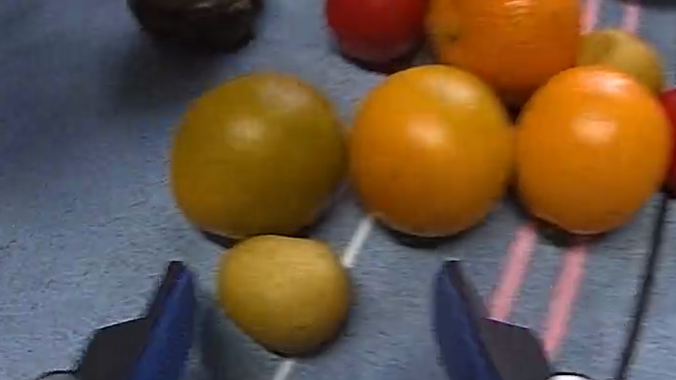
Query: Do you know how wide the small yellow fruit at pixel <283, 292> is? In cm, please. Digits only.
Result: 3
Query: How far away does the yellow-green fruit at pixel <258, 155> sit from the point where this was shot? In cm, please. Digits only.
Result: 12
Query: What's the range from the camera to the mandarin? In cm, please. Digits only.
Result: 14
Query: Please report the distance between the lens and the small yellow fruit at pixel <283, 292>. In cm, please. Digits only.
Result: 12
